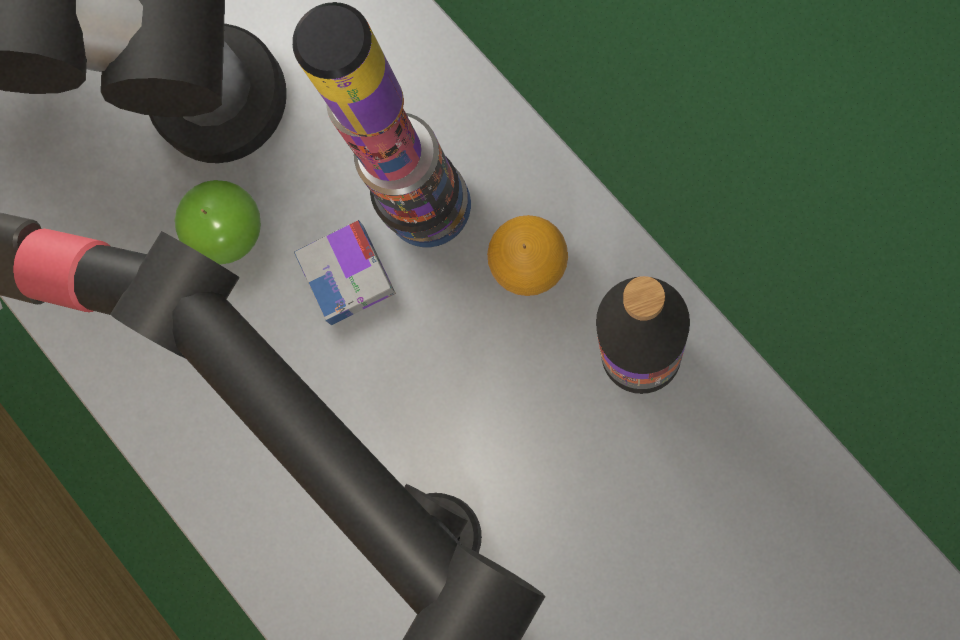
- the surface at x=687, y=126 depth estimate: 7.2 feet
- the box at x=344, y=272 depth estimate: 4.2 feet
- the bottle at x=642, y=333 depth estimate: 3.4 feet
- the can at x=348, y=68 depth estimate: 2.8 feet
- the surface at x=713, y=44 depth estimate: 7.2 feet
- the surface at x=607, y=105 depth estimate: 7.2 feet
